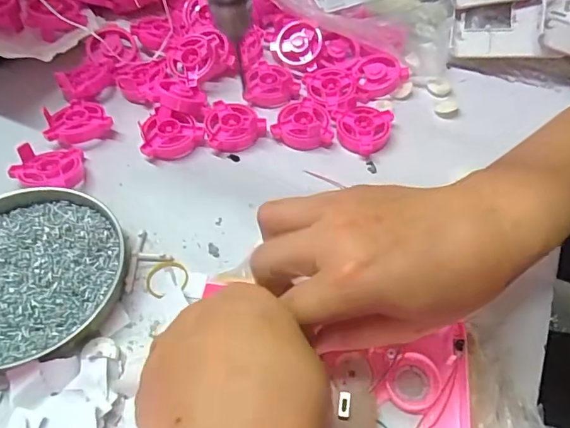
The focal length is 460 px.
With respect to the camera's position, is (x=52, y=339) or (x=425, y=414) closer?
(x=425, y=414)

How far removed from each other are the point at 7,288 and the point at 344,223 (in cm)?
25.5

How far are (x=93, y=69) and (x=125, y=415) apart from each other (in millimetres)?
321

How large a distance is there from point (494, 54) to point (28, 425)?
49.2 centimetres

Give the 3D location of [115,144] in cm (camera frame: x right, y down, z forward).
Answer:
(-15.2, -6.2, 42.5)

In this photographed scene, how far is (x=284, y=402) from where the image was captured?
15.6 centimetres

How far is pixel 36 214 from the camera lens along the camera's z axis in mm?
360

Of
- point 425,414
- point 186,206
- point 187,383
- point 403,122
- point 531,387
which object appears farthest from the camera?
point 403,122

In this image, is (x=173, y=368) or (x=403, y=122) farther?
(x=403, y=122)

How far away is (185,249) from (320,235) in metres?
0.166

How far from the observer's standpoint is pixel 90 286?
33.4 cm

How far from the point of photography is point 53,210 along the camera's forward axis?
0.363m

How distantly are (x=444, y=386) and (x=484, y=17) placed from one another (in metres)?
0.397

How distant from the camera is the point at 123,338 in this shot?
31.9 cm

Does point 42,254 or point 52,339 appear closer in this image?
point 52,339

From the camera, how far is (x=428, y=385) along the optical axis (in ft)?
0.860

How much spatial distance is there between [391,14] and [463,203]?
1.124ft

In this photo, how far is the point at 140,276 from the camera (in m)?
0.344

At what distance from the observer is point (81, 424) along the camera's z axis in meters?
0.274

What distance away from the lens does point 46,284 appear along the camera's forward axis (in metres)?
0.334

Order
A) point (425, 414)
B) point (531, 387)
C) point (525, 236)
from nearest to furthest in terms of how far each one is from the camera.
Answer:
1. point (525, 236)
2. point (425, 414)
3. point (531, 387)

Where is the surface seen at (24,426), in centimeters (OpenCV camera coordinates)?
(-15.4, 12.6, 28.2)

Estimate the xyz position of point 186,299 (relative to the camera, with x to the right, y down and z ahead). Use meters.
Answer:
(-0.070, 0.061, 0.334)
